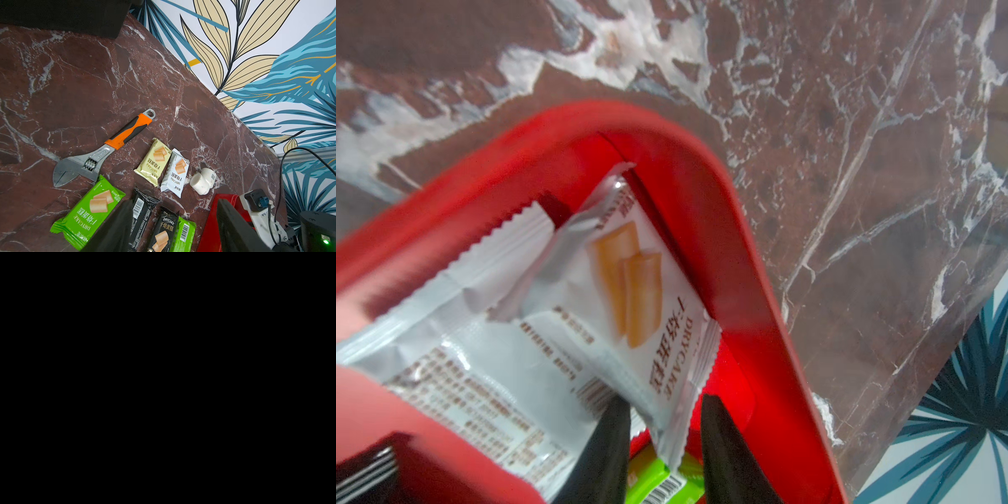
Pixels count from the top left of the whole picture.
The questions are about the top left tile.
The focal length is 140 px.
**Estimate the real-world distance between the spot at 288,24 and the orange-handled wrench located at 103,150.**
0.477 m

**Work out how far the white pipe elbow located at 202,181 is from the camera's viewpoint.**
0.315 m

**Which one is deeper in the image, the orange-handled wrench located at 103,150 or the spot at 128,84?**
the spot at 128,84

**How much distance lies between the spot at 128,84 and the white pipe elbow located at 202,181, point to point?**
0.262 m

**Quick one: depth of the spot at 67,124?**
0.232 m

